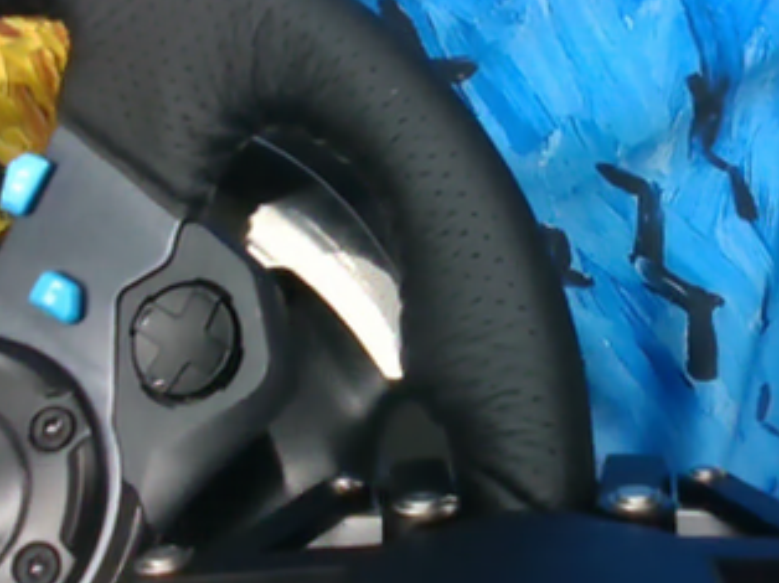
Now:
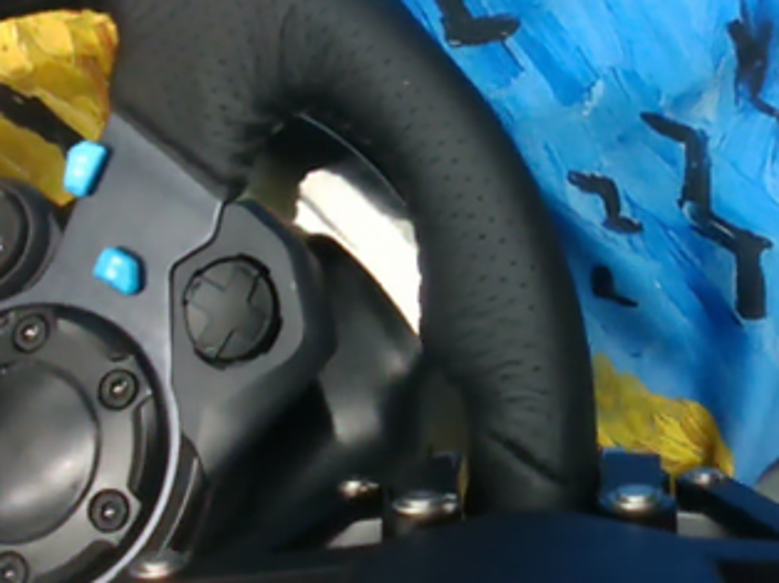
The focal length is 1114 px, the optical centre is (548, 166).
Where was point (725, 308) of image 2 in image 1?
[675, 369]
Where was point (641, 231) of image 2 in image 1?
[592, 287]
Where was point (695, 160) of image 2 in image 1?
[648, 213]
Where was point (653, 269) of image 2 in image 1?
[603, 326]
